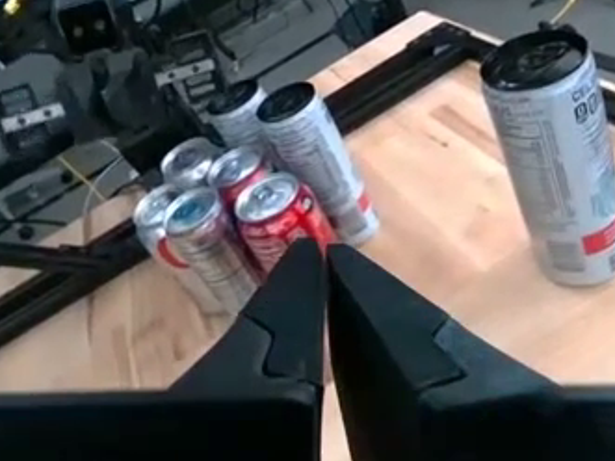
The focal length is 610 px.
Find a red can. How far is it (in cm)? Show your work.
Position in the image: (240, 168)
Edges: (217, 191), (259, 151)
Size in pixels = √((259 − 217)² + (191 − 151)²) = 58 px
Physical size ≈ 5.2 cm
Distance from the camera = focal length × physical size ÷ size in pixels = 610 × 5.2 ÷ 58 = 54.7 cm
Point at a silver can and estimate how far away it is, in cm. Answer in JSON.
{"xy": [186, 160], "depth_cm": 57.7}
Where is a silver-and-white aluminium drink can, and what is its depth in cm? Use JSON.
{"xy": [541, 88], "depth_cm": 29.9}
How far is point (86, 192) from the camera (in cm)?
286.6
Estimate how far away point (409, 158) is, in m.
0.637
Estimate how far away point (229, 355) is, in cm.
6.4
